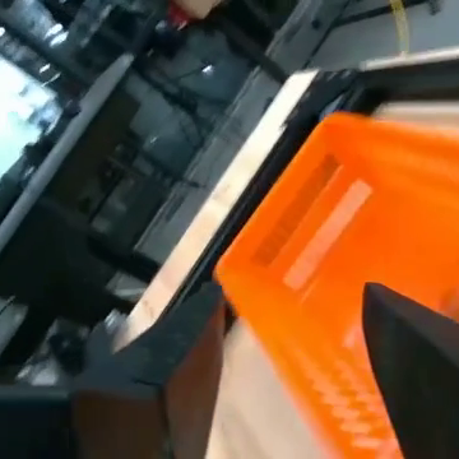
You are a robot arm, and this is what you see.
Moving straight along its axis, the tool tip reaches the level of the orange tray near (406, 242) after 10.8 cm.
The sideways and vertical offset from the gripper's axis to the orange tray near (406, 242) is 6.7 cm to the right and 2.8 cm down.
